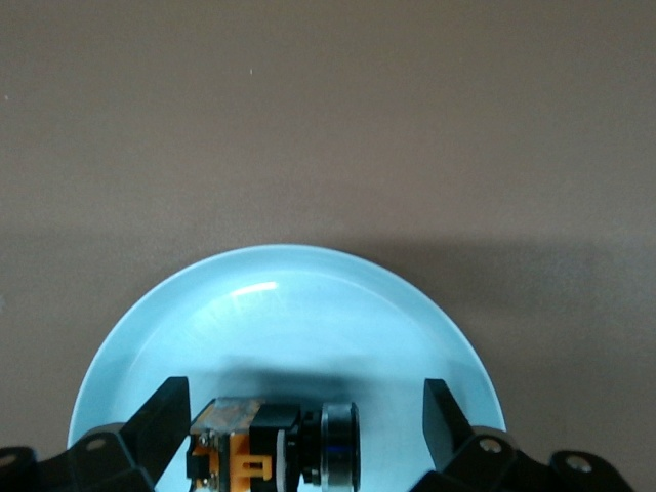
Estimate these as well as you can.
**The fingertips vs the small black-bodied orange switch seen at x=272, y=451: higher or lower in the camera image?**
higher

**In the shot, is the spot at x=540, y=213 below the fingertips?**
no

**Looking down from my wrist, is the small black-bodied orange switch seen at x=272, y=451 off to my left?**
yes

